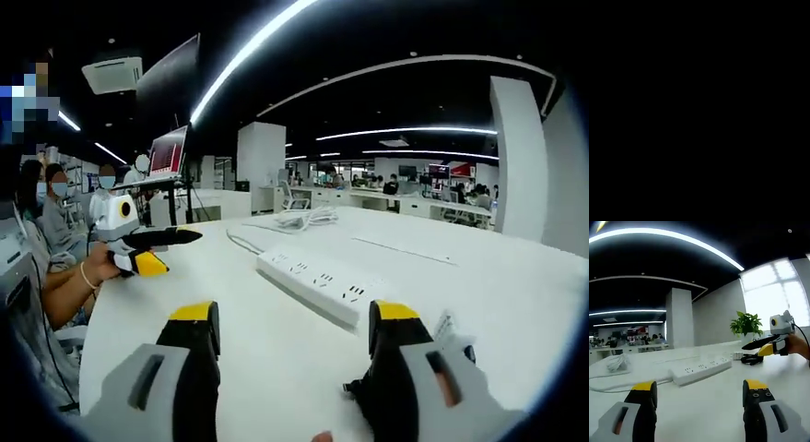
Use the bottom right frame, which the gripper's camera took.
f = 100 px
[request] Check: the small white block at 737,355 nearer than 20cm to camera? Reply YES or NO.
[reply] NO
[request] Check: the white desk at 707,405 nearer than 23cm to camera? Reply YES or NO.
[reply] YES
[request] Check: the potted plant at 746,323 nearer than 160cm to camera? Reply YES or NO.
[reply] YES
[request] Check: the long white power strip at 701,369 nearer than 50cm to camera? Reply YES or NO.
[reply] YES
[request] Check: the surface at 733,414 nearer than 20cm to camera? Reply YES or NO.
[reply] YES
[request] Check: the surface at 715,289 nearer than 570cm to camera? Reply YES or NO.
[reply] YES
